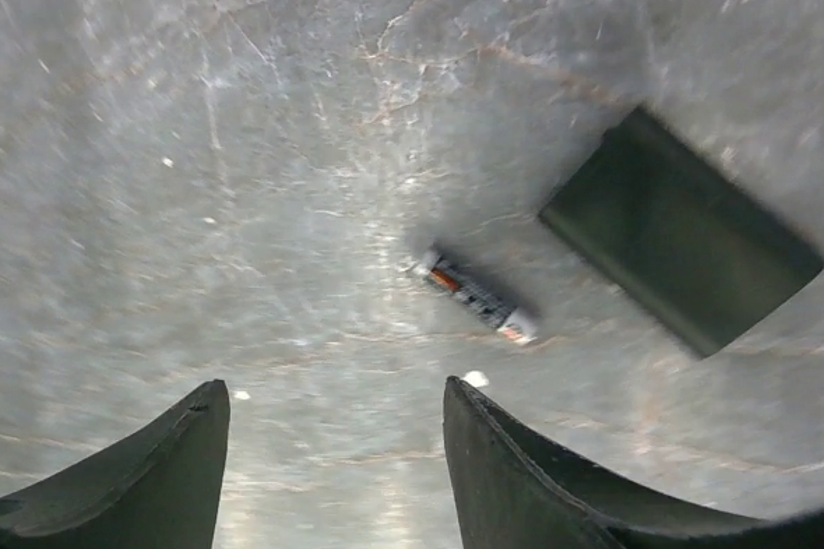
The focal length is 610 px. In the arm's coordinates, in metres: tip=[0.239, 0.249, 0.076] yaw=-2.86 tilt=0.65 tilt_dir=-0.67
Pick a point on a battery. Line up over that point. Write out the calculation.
Battery: at (493, 309)
Where the gripper would land: (415, 308)
Error right in the image ≈ 0.028 m
Error up in the image ≈ 0.007 m
Image right, in the arm's axes = (cos(yaw), sin(yaw)) = (cos(-2.86), sin(-2.86)) = (-0.961, -0.278)
Image up, in the arm's axes = (-sin(yaw), cos(yaw)) = (0.278, -0.961)
Move = error right × image right + error up × image up = 0.028 × (-0.961, -0.278) + 0.007 × (0.278, -0.961) = (-0.025, -0.015) m
New position = tip + move = (0.239, 0.249) + (-0.025, -0.015) = (0.214, 0.234) m
Distance to move = √((-0.025)² + (-0.015)²) = 0.029 m
Already lined up (within 0.02 m)? 0.029 ≥ 0.02, so no
